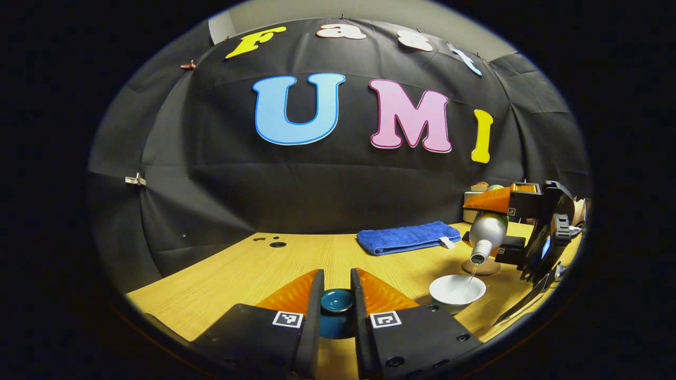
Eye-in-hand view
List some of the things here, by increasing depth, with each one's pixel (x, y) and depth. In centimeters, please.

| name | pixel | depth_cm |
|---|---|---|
| blue towel | [381, 242] | 46.6 |
| blue letter U | [272, 124] | 50.3 |
| pink letter M | [394, 104] | 51.8 |

